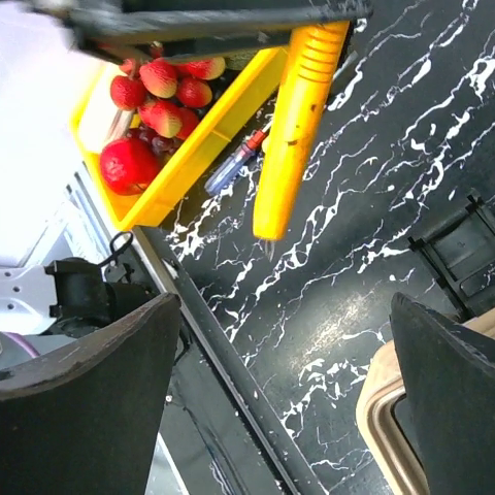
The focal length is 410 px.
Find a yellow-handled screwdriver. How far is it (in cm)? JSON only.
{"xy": [316, 45], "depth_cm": 14.3}
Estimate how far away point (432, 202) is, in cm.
38.3
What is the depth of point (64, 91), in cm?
60.2
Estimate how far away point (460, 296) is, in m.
0.24
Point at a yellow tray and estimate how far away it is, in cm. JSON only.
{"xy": [146, 208], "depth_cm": 52.1}
